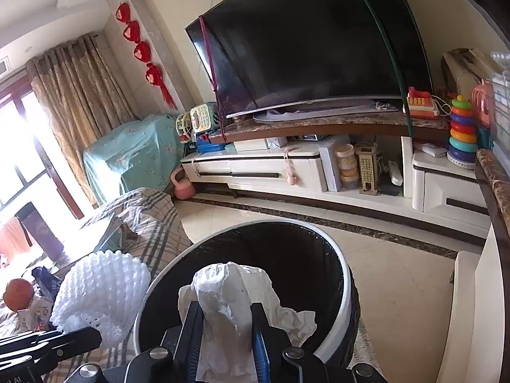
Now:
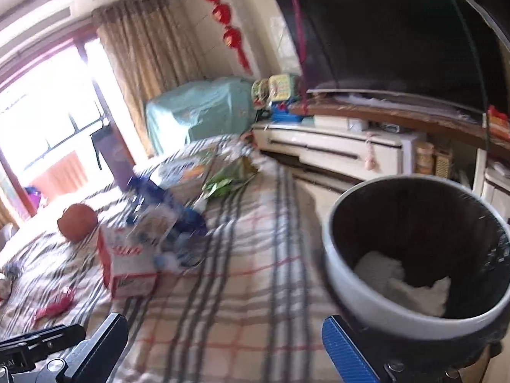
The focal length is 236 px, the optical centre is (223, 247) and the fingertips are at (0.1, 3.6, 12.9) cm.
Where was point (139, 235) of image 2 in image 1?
[37, 318]
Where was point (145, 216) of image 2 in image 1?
[35, 306]
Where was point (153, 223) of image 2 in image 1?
[40, 310]
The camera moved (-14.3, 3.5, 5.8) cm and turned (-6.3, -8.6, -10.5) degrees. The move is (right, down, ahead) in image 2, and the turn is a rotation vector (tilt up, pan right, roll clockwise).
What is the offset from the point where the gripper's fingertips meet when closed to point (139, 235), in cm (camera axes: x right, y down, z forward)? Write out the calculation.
Same point in image 1: (37, 318)
Lens distortion: too large to triangulate
Depth: about 21.4 cm
Right of the camera: about -7.9 cm
Down from the camera: about -1.2 cm
From the fingertips = (right, down, depth) - fingertips = (-7.9, -1.2, 21.4) - (0.1, 3.6, 12.9) = (-8.0, -4.8, 8.5) cm
Is that point where the fingertips would close? no
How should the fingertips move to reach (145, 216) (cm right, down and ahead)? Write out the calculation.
Same point in image 1: (35, 306)
Lens distortion: too large to triangulate
Depth: about 20.4 cm
Right of the camera: about -7.0 cm
Down from the camera: about -2.8 cm
From the fingertips = (right, down, depth) - fingertips = (-7.0, -2.8, 20.4) - (0.1, 3.6, 12.9) = (-7.1, -6.4, 7.5) cm
Is that point where the fingertips would close? no
